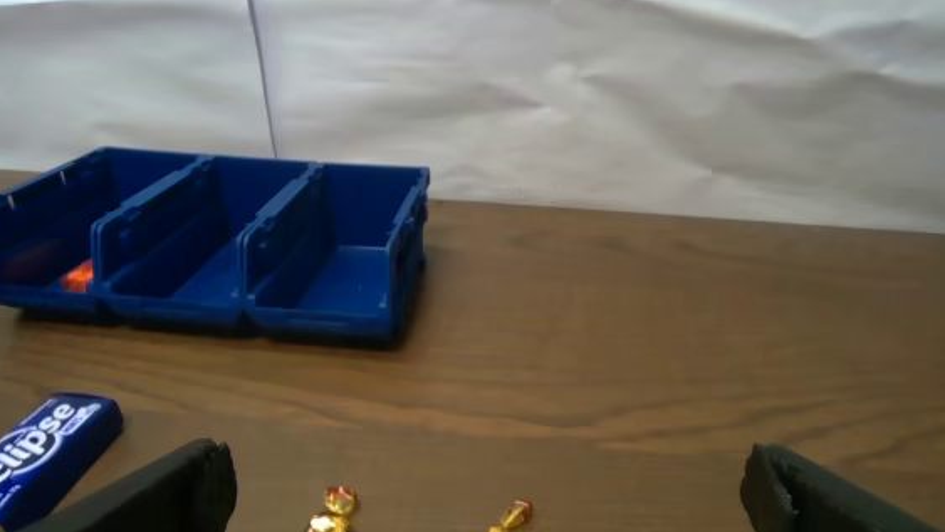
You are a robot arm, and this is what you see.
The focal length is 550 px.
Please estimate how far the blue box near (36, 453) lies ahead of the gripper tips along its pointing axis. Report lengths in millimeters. 115 mm.
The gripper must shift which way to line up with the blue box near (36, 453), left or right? Left.
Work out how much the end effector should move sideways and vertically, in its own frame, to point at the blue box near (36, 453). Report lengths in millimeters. Left: 224 mm / down: 127 mm.
